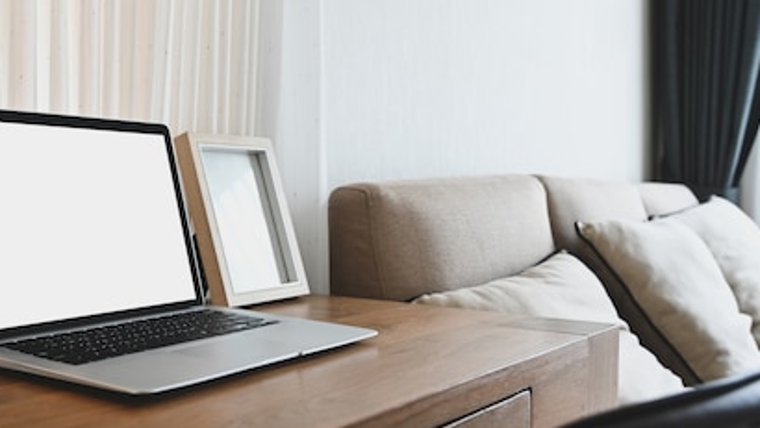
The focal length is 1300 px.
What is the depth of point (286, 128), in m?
1.764
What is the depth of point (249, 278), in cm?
157.6
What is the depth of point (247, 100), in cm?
171.0
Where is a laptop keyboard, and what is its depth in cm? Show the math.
Pixel: (134, 336)
Edges: (0, 345), (275, 321)
Apparent size = sqrt((275 - 0)^2 + (345 - 321)^2) = 276 px
Real size ≈ 25.7 cm
Distance from the camera = focal length * real size / apparent size = 1300 * 25.7 / 276 = 121.1 cm
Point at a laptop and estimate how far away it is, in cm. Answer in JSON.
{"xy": [78, 252], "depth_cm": 126.7}
